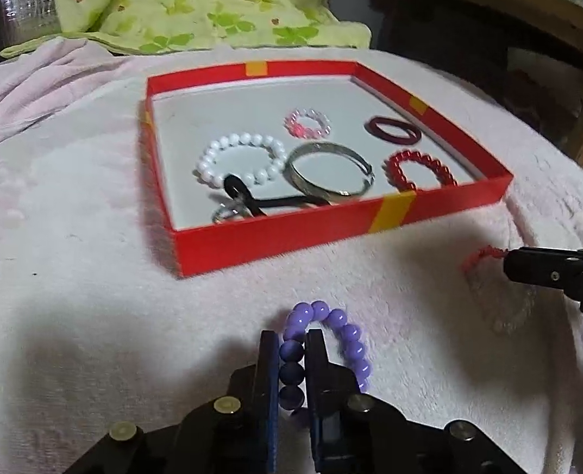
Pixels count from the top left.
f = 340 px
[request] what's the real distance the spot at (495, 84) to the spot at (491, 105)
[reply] 37.3 cm
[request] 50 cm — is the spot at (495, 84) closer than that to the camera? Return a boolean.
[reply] false
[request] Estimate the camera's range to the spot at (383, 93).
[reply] 36.1 cm
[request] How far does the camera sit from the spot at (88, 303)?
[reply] 15.3 cm
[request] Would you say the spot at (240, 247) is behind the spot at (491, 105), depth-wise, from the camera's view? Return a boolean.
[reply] false
